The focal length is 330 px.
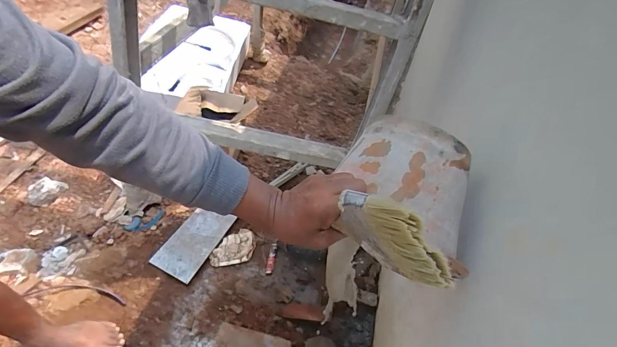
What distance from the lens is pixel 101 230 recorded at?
111.3cm

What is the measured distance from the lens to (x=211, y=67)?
1.812 metres

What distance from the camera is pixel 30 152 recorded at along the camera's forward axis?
130.3 centimetres

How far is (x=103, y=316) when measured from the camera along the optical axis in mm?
929

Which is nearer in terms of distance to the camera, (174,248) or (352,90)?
(174,248)

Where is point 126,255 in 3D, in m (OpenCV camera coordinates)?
(-0.585, 0.261, 1.064)

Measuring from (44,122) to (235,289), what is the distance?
0.912m

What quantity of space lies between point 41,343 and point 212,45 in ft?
5.234

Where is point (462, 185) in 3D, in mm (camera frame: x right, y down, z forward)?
(196, 16, 423)

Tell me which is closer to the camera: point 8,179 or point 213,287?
point 213,287

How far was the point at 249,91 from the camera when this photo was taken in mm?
1833

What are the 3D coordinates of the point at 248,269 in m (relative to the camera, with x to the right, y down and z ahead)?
(-0.202, 0.324, 1.122)

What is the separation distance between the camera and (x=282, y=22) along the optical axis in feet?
8.426

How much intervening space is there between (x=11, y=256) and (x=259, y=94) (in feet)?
4.105

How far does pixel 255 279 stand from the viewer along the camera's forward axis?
1.098 meters

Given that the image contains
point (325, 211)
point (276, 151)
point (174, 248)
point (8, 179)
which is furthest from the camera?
point (8, 179)

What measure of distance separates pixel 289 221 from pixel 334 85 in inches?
66.67

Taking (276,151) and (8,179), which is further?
(8,179)

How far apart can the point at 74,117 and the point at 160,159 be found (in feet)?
0.251

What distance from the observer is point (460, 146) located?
425mm

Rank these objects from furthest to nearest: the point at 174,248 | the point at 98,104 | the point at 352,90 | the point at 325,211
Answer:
the point at 352,90, the point at 174,248, the point at 325,211, the point at 98,104

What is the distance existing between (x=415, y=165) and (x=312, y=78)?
5.620 feet

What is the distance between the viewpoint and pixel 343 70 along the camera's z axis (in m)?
2.153
